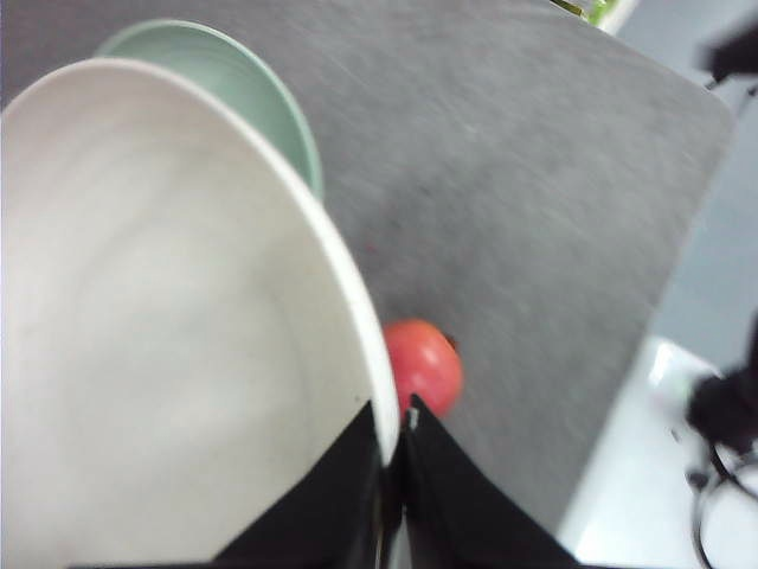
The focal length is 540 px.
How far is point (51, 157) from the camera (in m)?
0.18
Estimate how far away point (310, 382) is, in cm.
14.8
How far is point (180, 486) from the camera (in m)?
0.17
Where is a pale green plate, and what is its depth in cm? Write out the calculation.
Location: (187, 48)
Edges: (132, 26), (314, 143)
Size in pixels = √((314 − 132)² + (143 − 26)²) = 216 px
Physical size ≈ 14.1 cm
Distance from the camera = focal length × physical size / size in pixels = 540 × 14.1 / 216 = 35.2 cm
